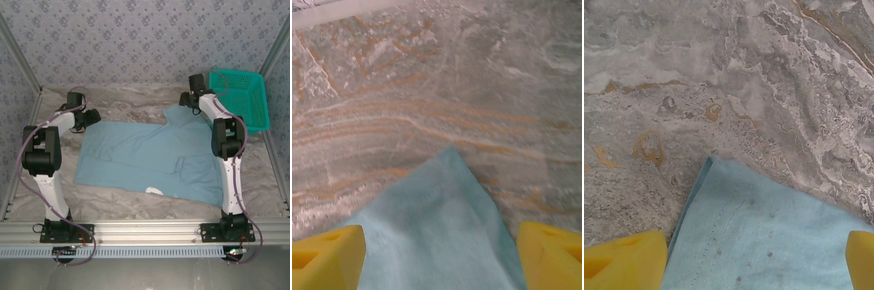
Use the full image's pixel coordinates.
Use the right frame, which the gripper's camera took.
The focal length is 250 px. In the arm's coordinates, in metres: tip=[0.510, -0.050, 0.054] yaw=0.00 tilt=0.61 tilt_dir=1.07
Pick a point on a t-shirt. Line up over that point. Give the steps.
T-shirt: at (762, 246)
Going straight down, the gripper lands at: (736, 227)
Gap right in the picture ~ 0.014 m
Gap up in the picture ~ -0.011 m
Picture right, in the arm's axes = (cos(yaw), sin(yaw)) = (cos(0.00), sin(0.00)) = (1.000, 0.000)
Picture up, in the arm's axes = (-sin(yaw), cos(yaw)) = (0.000, 1.000)
Move = gap right * picture right + gap up * picture up = 0.014 * (1.000, 0.000) + (-0.011) * (0.000, 1.000) = (0.014, -0.011) m
New position = tip + move = (0.510, -0.050) + (0.014, -0.011) = (0.524, -0.061) m
Length of the move = sqrt(0.014**2 + (-0.011)**2) = 0.018 m
Already lined up (within 0.02 m)? 0.018 < 0.02, so yes
